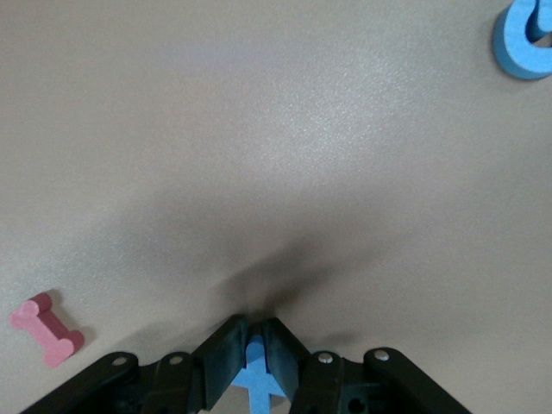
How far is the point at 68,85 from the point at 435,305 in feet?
0.620

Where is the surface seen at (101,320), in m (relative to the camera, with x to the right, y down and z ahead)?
(-0.083, 0.053, 0.155)

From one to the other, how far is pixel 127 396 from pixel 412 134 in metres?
0.140

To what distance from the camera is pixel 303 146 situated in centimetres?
14.3

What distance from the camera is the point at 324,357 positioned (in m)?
0.110

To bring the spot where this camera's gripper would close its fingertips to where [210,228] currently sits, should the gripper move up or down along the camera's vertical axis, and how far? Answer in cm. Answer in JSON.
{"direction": "up", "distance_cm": 5.1}

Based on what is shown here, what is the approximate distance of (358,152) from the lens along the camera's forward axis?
0.468 feet

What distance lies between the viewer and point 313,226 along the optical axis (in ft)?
0.480

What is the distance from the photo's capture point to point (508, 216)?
0.142 metres

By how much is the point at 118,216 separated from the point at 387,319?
129 mm

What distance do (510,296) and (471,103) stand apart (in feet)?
0.281

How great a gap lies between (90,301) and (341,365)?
0.118m

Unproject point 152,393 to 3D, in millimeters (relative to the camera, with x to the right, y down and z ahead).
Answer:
(-34, 50, 89)

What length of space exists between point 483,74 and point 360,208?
7.5 centimetres

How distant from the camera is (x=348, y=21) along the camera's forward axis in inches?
5.42

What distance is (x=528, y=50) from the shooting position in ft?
0.421

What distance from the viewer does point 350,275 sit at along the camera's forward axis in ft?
0.485

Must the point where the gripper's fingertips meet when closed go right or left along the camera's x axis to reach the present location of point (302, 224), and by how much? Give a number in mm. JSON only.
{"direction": "right", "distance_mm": 22}

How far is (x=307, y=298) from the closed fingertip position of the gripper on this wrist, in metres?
0.034

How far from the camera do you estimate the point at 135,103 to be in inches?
5.71

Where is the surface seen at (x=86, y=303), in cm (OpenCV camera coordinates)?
(-8.9, 4.4, 15.5)

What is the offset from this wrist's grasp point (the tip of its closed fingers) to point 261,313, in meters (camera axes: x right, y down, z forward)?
(0.004, -0.012, -0.012)
